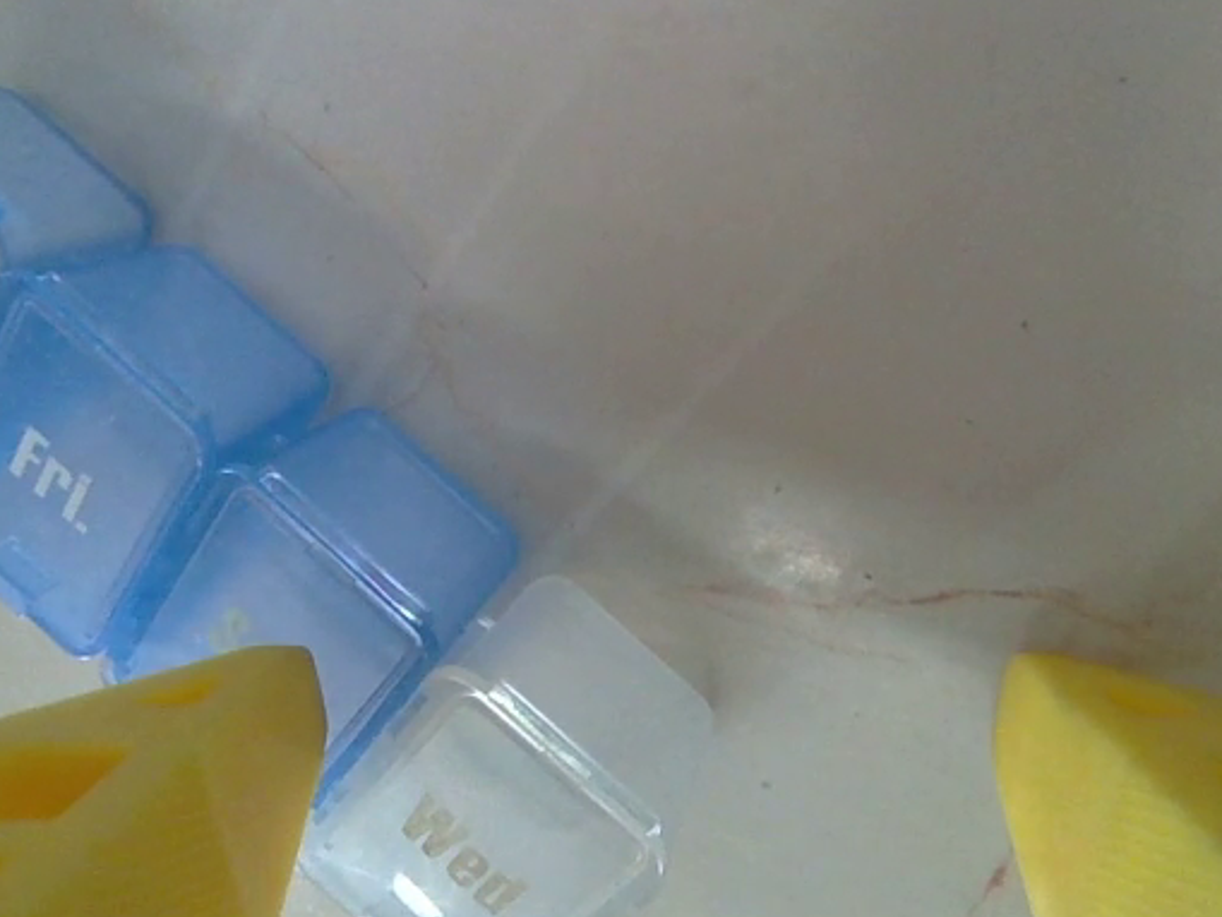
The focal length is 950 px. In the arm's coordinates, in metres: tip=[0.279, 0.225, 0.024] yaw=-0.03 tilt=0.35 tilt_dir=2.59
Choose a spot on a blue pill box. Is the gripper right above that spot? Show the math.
Blue pill box: at (126, 375)
Where the gripper would land: (689, 634)
Error right in the picture ≈ -0.052 m
Error up in the picture ≈ 0.031 m
Picture right, in the arm's axes = (cos(yaw), sin(yaw)) = (cos(-0.03), sin(-0.03)) = (1.000, -0.030)
Picture up, in the arm's axes = (-sin(yaw), cos(yaw)) = (0.030, 1.000)
Move = error right × picture right + error up × picture up = -0.052 × (1.000, -0.030) + 0.031 × (0.030, 1.000) = (-0.051, 0.033) m
Goal = tip + move = (0.279, 0.225) + (-0.051, 0.033) = (0.228, 0.258) m
Length of the move = √((-0.051)² + 0.033²) = 0.061 m
Lined up (within 0.02 m)? 0.061 ≥ 0.02, so no
